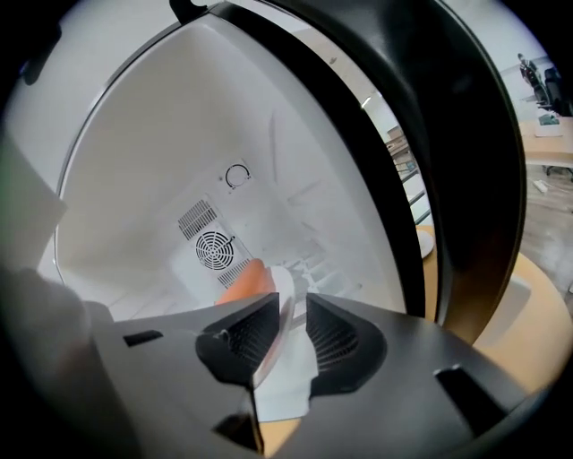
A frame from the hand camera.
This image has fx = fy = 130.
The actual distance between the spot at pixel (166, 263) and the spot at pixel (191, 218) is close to 0.134 m.
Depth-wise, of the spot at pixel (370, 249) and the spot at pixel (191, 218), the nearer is the spot at pixel (370, 249).
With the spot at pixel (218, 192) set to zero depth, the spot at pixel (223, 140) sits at -0.049 m.
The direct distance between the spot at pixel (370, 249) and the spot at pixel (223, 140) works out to 0.243 m.
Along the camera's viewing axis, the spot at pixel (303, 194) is 0.108 m out.
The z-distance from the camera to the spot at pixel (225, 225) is 0.241 m.
